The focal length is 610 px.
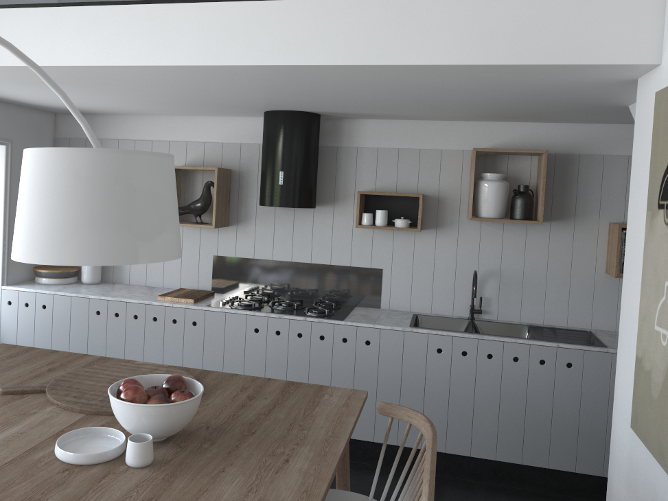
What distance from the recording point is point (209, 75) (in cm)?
295

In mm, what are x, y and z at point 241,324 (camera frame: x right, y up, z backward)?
(-638, -512, -4183)

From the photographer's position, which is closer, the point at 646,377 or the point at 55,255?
the point at 55,255

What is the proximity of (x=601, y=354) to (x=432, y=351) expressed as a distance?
3.24 ft

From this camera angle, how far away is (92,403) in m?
2.25

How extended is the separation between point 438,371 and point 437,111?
5.46ft

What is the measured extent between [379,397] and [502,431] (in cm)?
77

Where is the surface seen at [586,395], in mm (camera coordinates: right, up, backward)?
(1513, -866, -3808)

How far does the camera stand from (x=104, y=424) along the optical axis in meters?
2.12

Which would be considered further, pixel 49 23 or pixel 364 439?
pixel 364 439

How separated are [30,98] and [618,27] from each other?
3.66 meters

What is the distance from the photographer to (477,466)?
13.0ft

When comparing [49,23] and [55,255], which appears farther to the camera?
[49,23]

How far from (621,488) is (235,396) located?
1.62m

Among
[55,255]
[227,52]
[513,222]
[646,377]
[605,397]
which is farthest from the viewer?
[513,222]

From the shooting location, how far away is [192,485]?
175 centimetres

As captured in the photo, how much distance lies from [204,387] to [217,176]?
218 centimetres

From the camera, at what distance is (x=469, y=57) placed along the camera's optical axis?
2.48 metres

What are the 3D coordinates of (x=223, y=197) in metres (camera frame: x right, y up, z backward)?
(-0.85, 0.41, -4.58)

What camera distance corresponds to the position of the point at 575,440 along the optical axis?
3.84 m

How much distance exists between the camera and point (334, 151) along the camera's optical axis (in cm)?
453

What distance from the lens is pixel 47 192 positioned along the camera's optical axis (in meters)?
1.44

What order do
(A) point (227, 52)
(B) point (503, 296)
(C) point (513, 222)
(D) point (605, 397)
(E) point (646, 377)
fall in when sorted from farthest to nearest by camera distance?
(B) point (503, 296), (C) point (513, 222), (D) point (605, 397), (A) point (227, 52), (E) point (646, 377)
